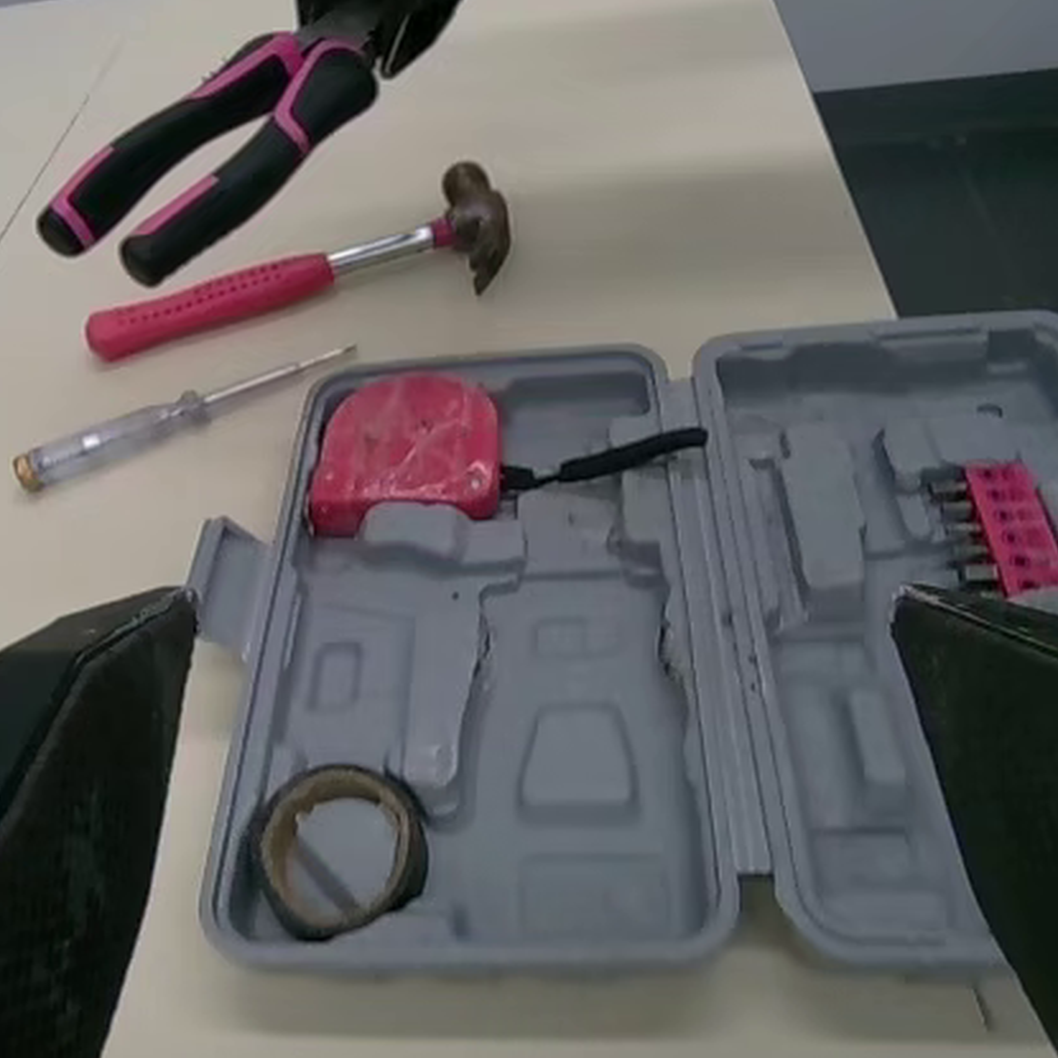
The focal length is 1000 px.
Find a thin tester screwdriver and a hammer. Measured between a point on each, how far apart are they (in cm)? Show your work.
Thin tester screwdriver: pixel (52, 462), depth ≈ 35.3 cm
Hammer: pixel (475, 228), depth ≈ 40.5 cm
Gap across the image ≈ 18.0 cm
Depth gap = 40.5 − 35.3 = 5.2 cm
Distance = √(gap across the image² + depth gap²) = √(18.0² + 5.2²) = 18.7 cm
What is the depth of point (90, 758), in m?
0.072
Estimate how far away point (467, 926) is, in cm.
22.7
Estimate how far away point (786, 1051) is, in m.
0.207
